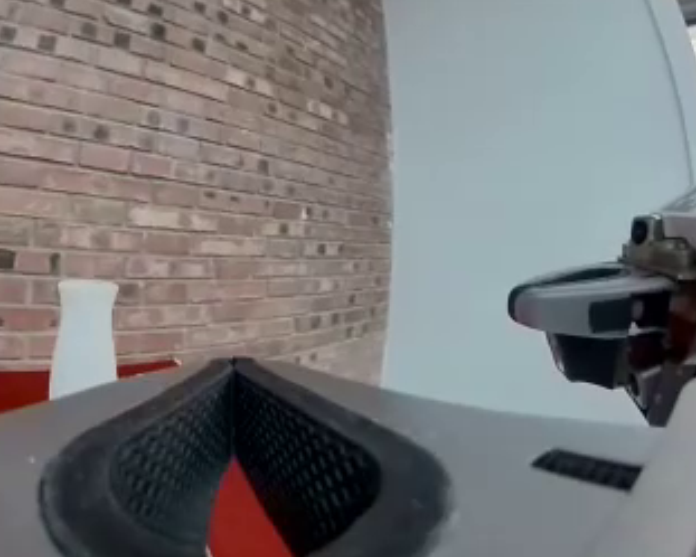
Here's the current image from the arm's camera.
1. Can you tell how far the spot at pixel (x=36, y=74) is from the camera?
around 38.2 cm
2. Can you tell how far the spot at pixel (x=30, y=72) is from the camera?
around 36.9 cm
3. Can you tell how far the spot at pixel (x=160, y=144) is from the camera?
around 63.1 cm
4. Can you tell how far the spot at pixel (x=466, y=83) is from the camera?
around 123.9 cm
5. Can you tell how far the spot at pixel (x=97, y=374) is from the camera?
around 34.7 cm
